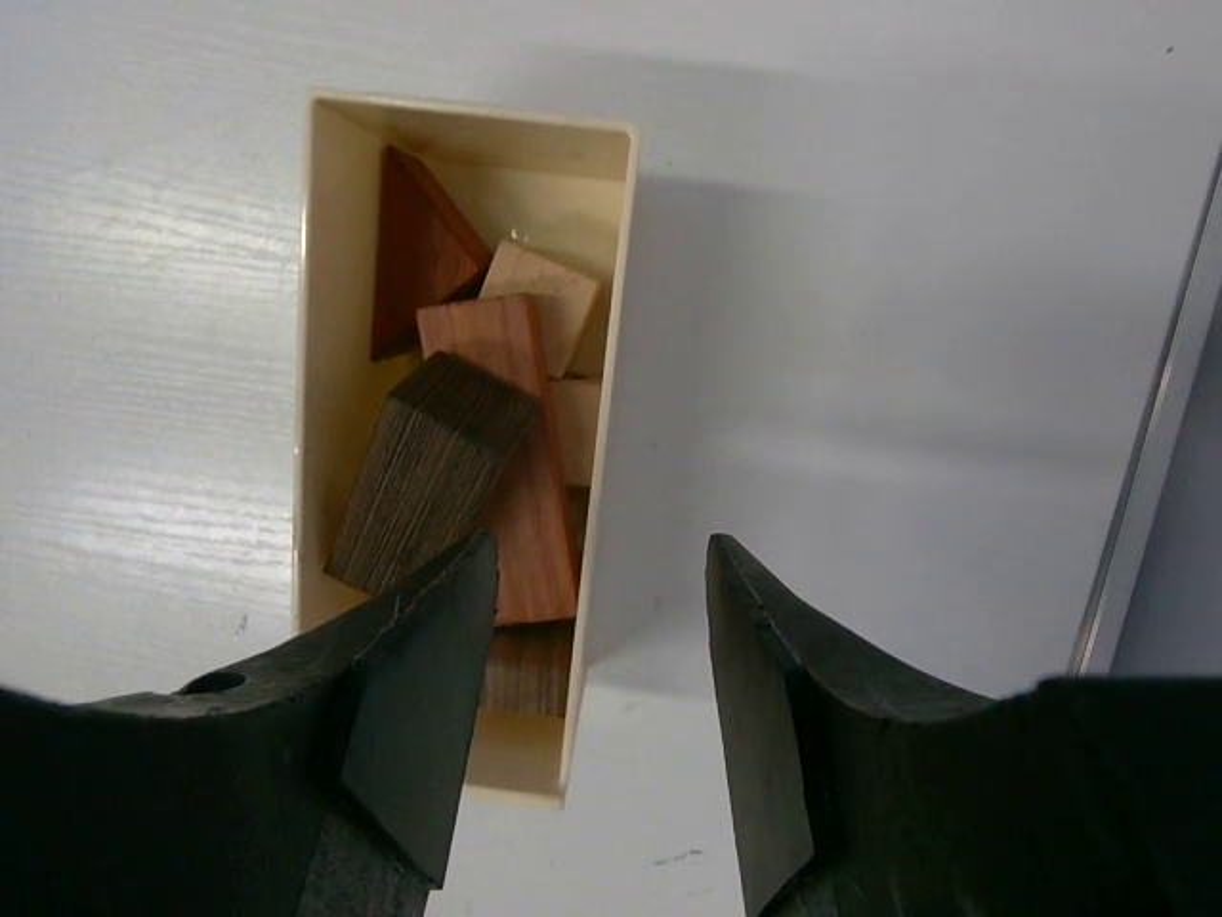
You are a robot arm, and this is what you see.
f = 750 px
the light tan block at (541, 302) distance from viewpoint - 207 mm
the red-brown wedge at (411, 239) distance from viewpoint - 206 mm
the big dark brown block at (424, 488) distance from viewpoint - 180 mm
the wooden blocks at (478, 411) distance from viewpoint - 180 mm
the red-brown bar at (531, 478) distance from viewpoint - 202 mm
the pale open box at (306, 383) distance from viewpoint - 177 mm
